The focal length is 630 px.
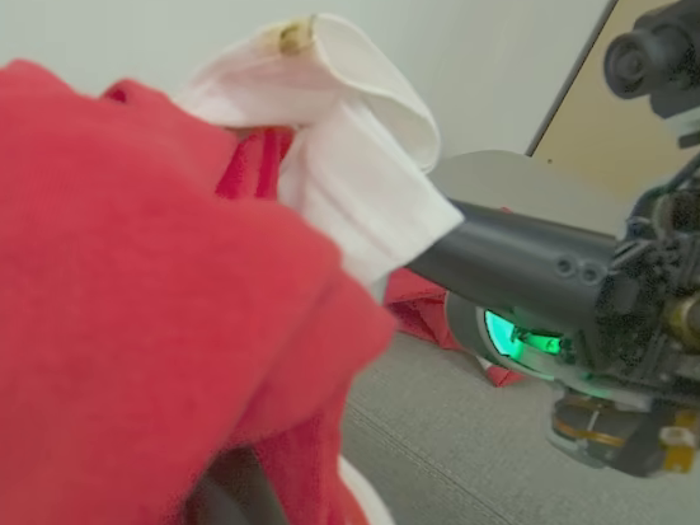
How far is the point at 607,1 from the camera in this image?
5.673 ft

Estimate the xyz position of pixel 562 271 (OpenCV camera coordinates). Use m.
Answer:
(0.052, 0.002, 0.176)

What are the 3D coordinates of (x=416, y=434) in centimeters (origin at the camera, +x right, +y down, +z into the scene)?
(4.6, 12.3, 46.8)

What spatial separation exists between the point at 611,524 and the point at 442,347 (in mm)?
161

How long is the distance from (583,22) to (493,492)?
1.480 m

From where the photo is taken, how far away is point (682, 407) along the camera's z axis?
0.174 m

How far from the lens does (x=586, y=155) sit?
182.9cm

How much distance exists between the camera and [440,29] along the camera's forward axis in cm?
105.7

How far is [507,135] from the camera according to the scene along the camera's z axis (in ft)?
5.439

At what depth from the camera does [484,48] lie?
1.241m

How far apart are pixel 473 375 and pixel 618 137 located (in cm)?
143.4

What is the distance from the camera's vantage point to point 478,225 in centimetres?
17.2

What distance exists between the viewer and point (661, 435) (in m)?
0.176

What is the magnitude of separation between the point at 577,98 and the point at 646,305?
5.778ft

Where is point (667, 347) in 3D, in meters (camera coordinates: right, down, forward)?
(0.076, 0.021, 0.175)

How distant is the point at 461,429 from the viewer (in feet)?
1.565
